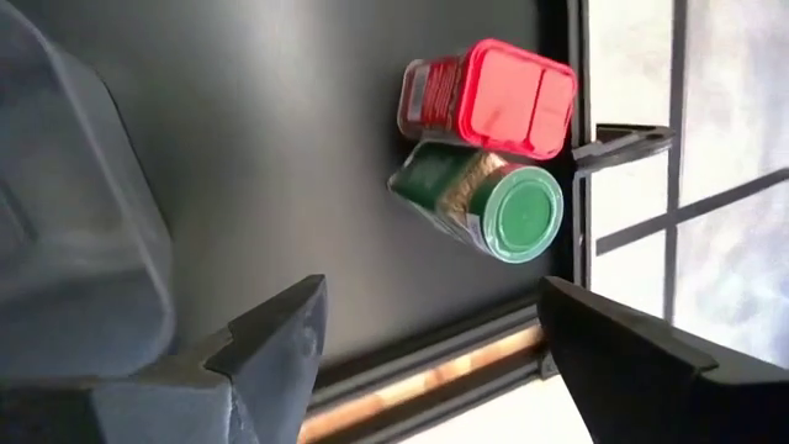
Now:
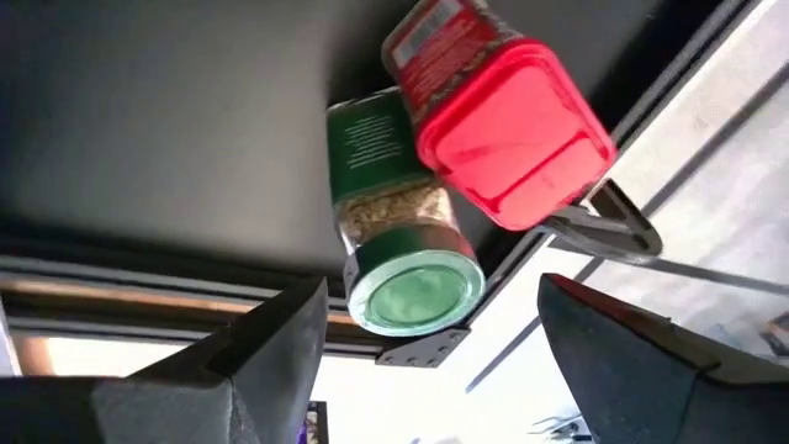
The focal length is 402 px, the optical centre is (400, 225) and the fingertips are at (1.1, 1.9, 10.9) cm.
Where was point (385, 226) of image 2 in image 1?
[474, 191]
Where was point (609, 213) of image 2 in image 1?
[618, 136]
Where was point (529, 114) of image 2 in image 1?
[505, 76]
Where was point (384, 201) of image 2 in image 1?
[463, 182]
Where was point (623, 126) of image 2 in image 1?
[573, 55]
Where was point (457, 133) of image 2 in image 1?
[476, 113]
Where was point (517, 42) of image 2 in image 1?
[472, 49]
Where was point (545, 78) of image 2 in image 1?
[500, 54]
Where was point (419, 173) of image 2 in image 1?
[471, 156]
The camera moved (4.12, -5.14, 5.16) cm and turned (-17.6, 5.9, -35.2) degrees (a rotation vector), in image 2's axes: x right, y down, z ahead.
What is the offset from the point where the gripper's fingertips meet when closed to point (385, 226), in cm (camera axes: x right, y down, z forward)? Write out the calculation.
Same point in image 1: (474, 191)
Lens distortion: small
With the camera's turn undone = (474, 191) rotated by (17.6, -5.9, 35.2) degrees = (481, 109)
Parallax in y = 109 − 226 = -117 px
Pixels from centre = 109 − 225 = -116 px
Depth = (focal length × move down − pixels from centre × move ahead) ÷ parallax = (402 × (-5.14) − (-116) × 5.16) ÷ (-117) = (-2066.28 − (-598.56)) ÷ (-117) = -1467.72 ÷ (-117) = 12.5 cm
Right of the camera = (x − centre x) × depth ÷ focal length = (385 − 400) × 12.5 ÷ 402 = -0.5 cm
Down from the camera = (y − centre y) × depth ÷ focal length = (226 − 225) × 12.5 ÷ 402 = 0.0 cm
From the fingertips = (right, down, depth) − fingertips = (-0.5, 0.0, 12.5) − (1.1, 1.9, 10.9) = (-1.6, -1.9, 1.6) cm
If I closed now, would that point be between the fingertips? no
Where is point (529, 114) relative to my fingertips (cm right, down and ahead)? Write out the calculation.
Same point in image 1: (505, 76)
Lens distortion: small
With the camera's turn undone = (505, 76) rotated by (17.6, -5.9, 35.2) degrees = (588, 22)
Parallax in y = 22 − 114 = -92 px
Pixels from centre = 22 − 225 = -203 px
Depth = (focal length × move down − pixels from centre × move ahead) ÷ parallax = (402 × (-5.14) − (-203) × 5.16) ÷ (-92) = (-2066.28 − (-1047.48)) ÷ (-92) = -1018.8 ÷ (-92) = 11.1 cm
Right of the camera = (x − centre x) × depth ÷ focal length = (529 − 400) × 11.1 ÷ 402 = 3.6 cm
Down from the camera = (y − centre y) × depth ÷ focal length = (114 − 225) × 11.1 ÷ 402 = -3.1 cm
From the fingertips = (right, down, depth) − fingertips = (3.6, -3.1, 11.1) − (1.1, 1.9, 10.9) = (2.5, -5.0, 0.2) cm
If I closed now, would that point be between the fingertips? no
